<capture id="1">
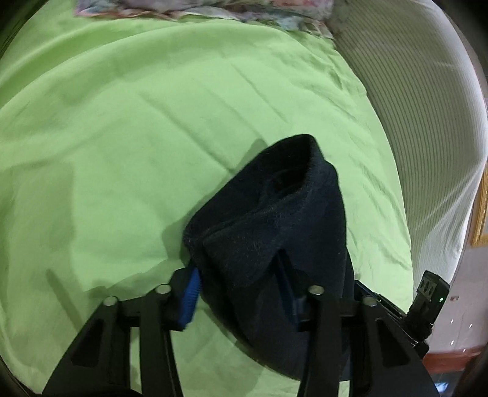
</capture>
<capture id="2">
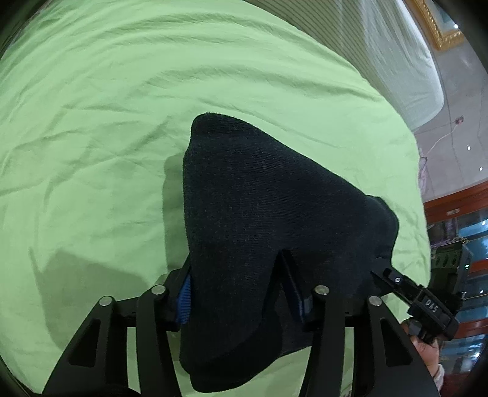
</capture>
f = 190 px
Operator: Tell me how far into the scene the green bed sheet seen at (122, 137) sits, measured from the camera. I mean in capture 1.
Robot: roughly 9.7cm
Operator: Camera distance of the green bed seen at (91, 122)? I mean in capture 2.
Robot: roughly 10.5cm
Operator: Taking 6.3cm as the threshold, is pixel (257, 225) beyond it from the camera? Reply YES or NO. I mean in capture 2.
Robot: YES
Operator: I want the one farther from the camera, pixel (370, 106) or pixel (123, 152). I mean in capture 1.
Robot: pixel (370, 106)
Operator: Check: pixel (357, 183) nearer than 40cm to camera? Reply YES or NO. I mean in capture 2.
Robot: YES
